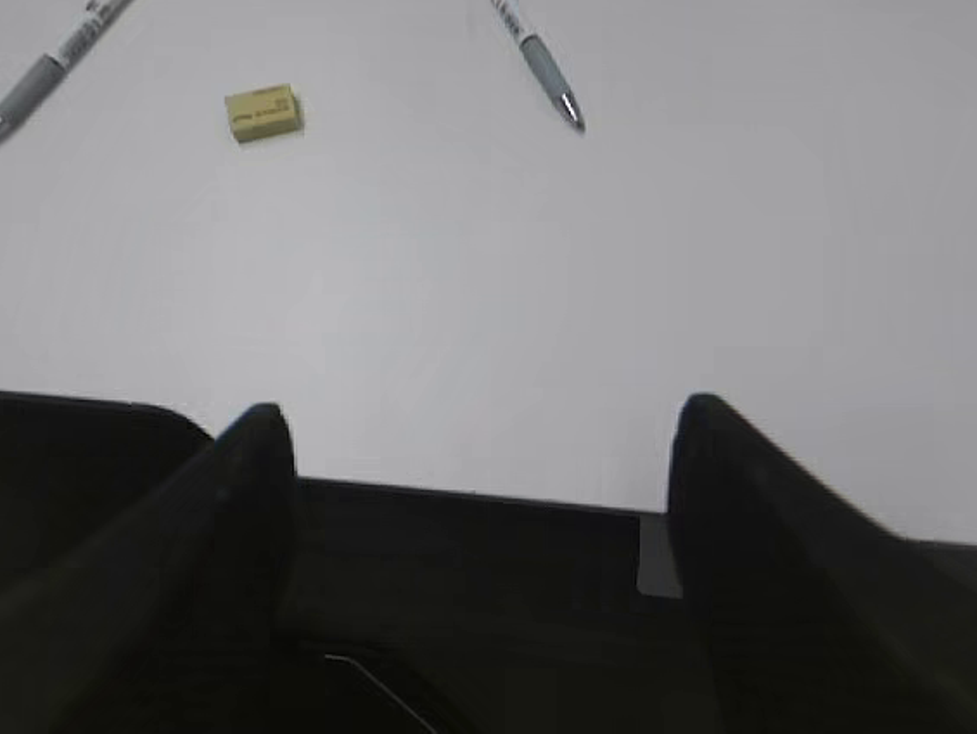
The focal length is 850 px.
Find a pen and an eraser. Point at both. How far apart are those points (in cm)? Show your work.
Pen: pixel (51, 68), depth ≈ 42.4 cm
Eraser: pixel (267, 111), depth ≈ 40.7 cm
Gap in the image plane ≈ 11.4 cm
Depth gap = 42.4 − 40.7 = 1.7 cm
Distance = √(gap in the image plane² + depth gap²) = √(11.4² + 1.7²) = 11.5 cm
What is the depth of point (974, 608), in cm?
7.2
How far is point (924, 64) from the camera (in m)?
0.420
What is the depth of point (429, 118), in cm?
41.6
